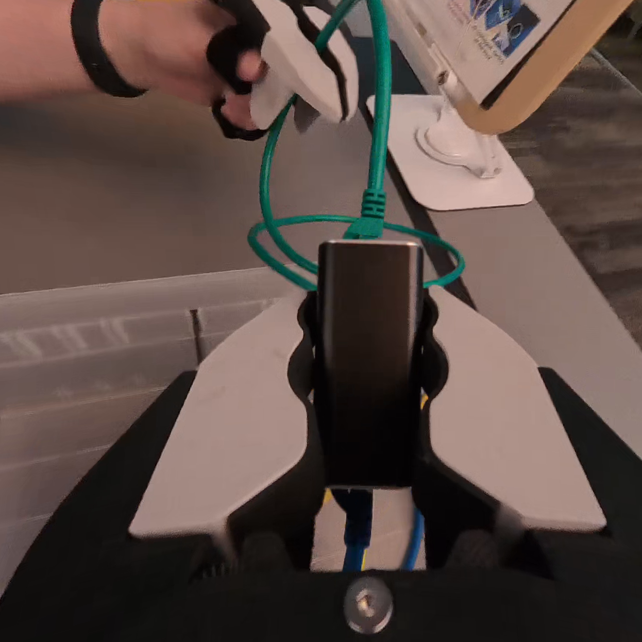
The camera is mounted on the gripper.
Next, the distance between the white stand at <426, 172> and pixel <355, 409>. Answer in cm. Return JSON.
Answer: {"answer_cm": 44.8}
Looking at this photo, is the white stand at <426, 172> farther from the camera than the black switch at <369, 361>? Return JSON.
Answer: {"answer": true}
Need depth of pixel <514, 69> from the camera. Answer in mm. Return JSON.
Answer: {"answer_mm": 296}
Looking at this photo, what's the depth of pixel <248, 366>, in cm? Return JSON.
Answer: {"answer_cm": 9.8}
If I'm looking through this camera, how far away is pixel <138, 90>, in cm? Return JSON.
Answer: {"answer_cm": 35.1}
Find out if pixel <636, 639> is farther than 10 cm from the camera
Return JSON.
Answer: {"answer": false}
